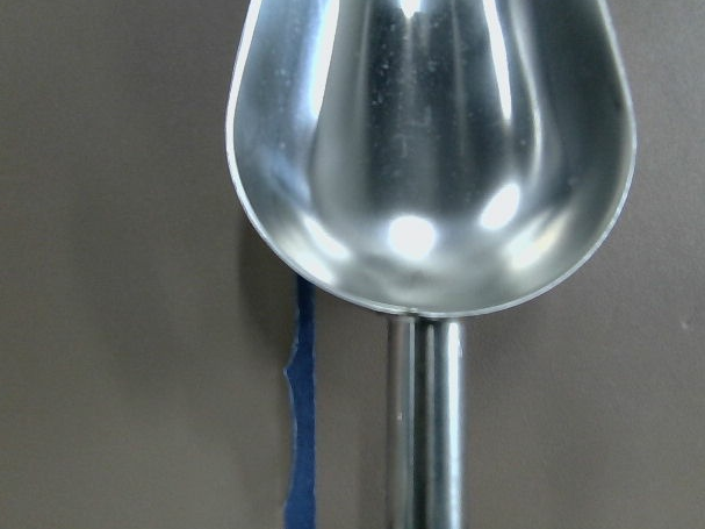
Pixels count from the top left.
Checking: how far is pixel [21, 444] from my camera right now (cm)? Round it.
~17 cm.

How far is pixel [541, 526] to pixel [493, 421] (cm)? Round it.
~4 cm.

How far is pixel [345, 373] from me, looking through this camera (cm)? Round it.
~17 cm.

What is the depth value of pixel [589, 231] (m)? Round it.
~0.14 m.

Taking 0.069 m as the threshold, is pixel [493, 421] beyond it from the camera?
Yes.

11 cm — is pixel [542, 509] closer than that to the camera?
No.

